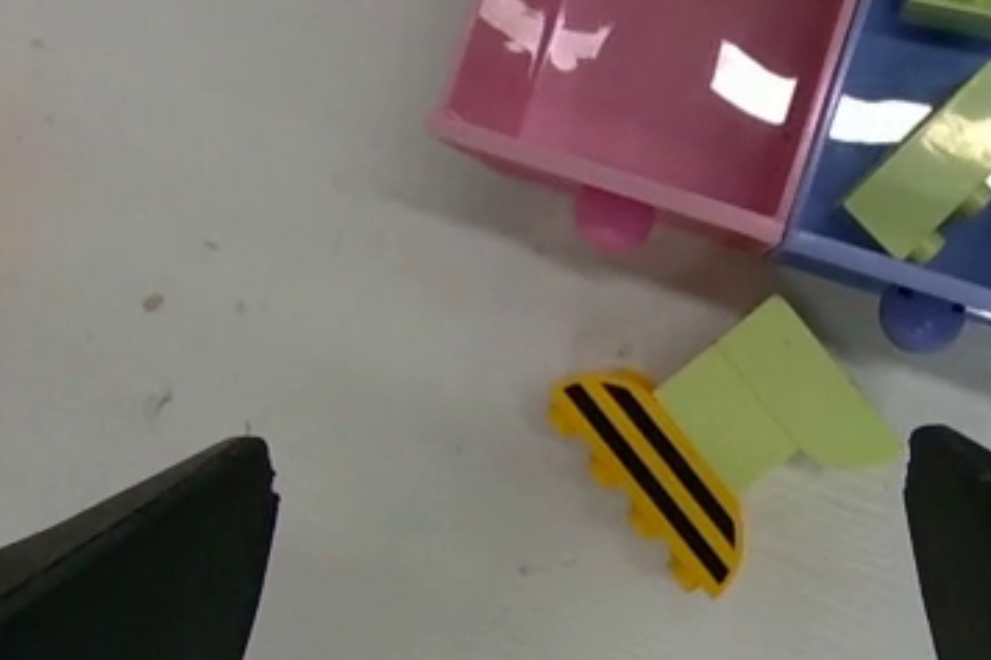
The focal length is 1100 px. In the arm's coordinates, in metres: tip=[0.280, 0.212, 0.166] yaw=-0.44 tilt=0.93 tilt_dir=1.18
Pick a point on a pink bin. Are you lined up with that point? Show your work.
Pink bin: at (672, 98)
Going straight down, the gripper lands at: (638, 425)
Error right in the image ≈ 0.009 m
Error up in the image ≈ 0.083 m
Image right, in the arm's axes = (cos(yaw), sin(yaw)) = (cos(-0.44), sin(-0.44)) = (0.905, -0.426)
Image up, in the arm's axes = (-sin(yaw), cos(yaw)) = (0.426, 0.905)
Move = error right × image right + error up × image up = 0.009 × (0.905, -0.426) + 0.083 × (0.426, 0.905) = (0.044, 0.071) m
Goal = tip + move = (0.280, 0.212) + (0.044, 0.071) = (0.324, 0.283) m
Length of the move = √(0.044² + 0.071²) = 0.084 m
Lined up (within 0.02 m)? 0.084 ≥ 0.02, so no
